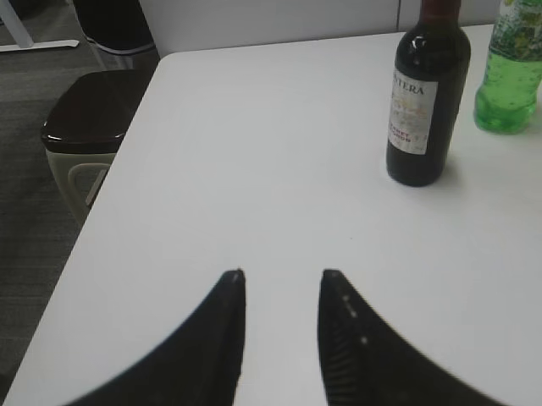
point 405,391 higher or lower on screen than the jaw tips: Lower.
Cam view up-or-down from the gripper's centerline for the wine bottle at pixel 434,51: Up.
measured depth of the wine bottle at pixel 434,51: 35.0 cm.
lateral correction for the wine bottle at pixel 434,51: Right: 13.0 cm.
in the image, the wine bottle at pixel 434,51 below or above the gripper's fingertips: Above.
